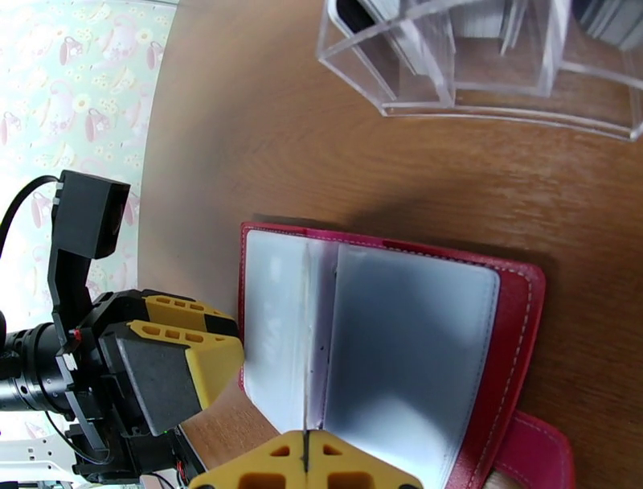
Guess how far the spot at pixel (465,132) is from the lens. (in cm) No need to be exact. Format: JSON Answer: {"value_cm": 9}
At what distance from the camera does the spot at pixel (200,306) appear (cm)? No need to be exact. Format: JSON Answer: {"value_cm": 21}
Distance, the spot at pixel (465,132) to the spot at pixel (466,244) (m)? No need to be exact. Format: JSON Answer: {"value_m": 0.04}
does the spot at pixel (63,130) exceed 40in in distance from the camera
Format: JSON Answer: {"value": false}
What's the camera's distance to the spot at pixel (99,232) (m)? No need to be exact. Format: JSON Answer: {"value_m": 0.14}
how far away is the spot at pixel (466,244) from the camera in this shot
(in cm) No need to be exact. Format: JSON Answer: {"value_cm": 9}
